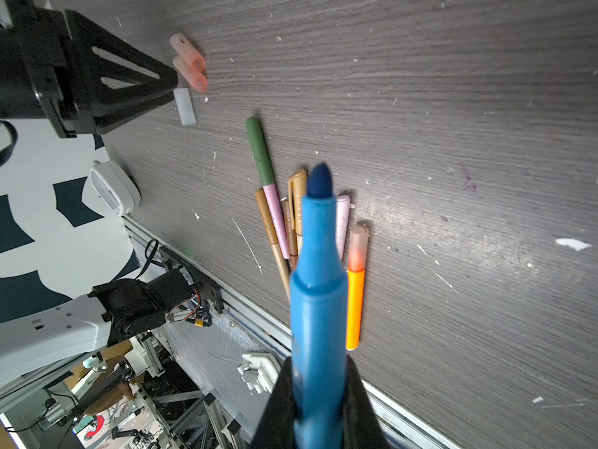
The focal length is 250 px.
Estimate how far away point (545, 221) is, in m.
0.14
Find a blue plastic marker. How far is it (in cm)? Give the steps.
Position in the image: (317, 359)
Endpoints: (290, 306), (346, 306)
Apparent span = 346 − 290 = 56 px
Actual span ≈ 1.4 cm
Distance = focal length × actual span / apparent span = 250 × 1.4 / 56 = 6.2 cm
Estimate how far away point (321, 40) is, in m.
0.17
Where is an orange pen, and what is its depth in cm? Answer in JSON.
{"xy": [360, 233], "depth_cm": 20.4}
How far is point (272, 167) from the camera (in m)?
0.25
